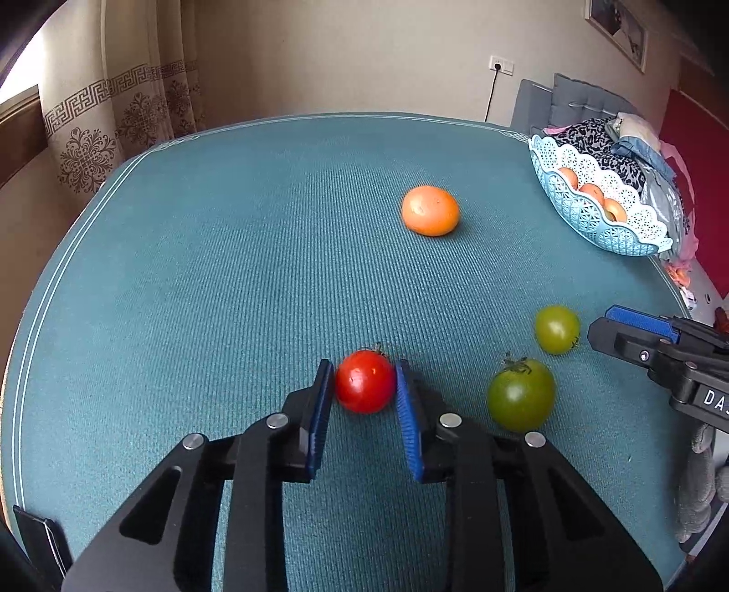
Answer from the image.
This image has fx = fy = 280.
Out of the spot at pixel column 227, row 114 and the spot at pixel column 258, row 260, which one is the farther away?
The spot at pixel column 227, row 114
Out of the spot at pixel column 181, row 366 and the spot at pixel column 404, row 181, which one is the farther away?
The spot at pixel column 404, row 181
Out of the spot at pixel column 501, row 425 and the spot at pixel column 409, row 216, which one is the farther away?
The spot at pixel column 409, row 216
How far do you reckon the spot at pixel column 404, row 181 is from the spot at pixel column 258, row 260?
Roughly 15.9 cm
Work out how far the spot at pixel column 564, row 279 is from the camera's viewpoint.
Roughly 18.4 cm
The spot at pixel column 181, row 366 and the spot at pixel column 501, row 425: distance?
Roughly 16.1 cm
